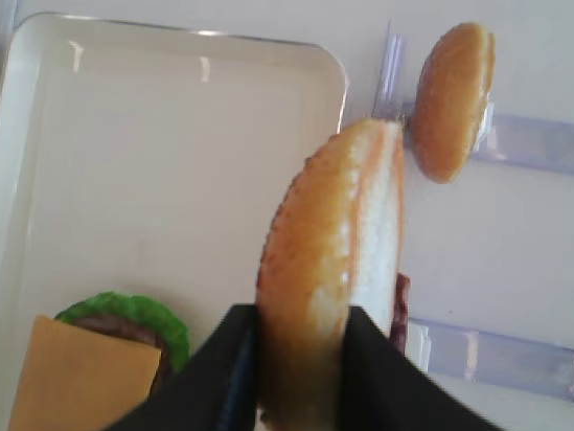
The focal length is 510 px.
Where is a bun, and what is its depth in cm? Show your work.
Pixel: (456, 77)
Edges: (431, 178), (470, 23)
Span in the image = √((470 - 431)² + (178 - 23)²) = 160 px
Real span ≈ 8.5 cm
Depth = focal length × real span / span in the image = 510 × 8.5 / 160 = 27.1 cm
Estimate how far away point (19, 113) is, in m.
0.384
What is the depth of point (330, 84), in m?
0.366
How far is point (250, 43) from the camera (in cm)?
37.2
